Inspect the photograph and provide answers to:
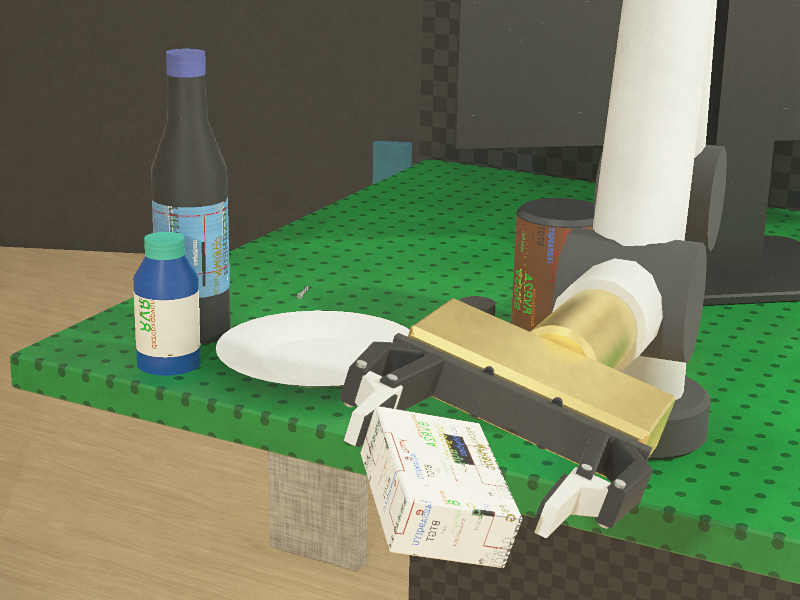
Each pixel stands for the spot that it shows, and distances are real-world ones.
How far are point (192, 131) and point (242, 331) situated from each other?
0.538ft

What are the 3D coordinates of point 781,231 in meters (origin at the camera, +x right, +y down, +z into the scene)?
(0.395, -0.071, 1.509)

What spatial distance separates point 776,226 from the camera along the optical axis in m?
1.526

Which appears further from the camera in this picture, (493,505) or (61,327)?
(61,327)

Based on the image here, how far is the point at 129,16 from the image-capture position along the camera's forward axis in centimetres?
415.6

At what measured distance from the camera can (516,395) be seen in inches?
25.52

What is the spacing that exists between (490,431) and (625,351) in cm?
28.7

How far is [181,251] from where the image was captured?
3.603 ft

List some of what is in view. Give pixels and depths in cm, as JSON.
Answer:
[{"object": "plate", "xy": [303, 346], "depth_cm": 116.4}, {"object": "box", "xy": [439, 488], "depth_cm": 54.3}]

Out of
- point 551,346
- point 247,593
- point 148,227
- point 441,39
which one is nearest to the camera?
point 551,346

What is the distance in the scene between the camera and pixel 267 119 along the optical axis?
421.5 centimetres

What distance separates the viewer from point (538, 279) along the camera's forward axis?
1.157 meters

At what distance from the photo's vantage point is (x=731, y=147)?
1.297 meters

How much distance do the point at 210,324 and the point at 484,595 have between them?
2.884 feet

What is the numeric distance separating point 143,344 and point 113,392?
4.3cm

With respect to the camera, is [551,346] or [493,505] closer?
[493,505]

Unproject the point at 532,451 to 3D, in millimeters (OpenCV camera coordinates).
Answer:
(91, 104, 998)

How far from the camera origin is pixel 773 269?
135.6 cm
